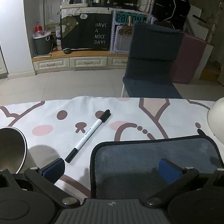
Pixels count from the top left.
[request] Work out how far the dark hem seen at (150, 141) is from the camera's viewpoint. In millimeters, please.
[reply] 283 mm
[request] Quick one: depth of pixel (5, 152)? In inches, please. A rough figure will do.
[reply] 7 in
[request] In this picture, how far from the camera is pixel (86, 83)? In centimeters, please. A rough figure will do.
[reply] 166 cm
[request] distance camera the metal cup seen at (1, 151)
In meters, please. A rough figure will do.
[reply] 0.16 m
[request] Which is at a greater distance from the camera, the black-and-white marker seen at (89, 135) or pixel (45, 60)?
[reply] Pixel (45, 60)
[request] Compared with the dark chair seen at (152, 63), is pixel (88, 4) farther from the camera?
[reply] Yes
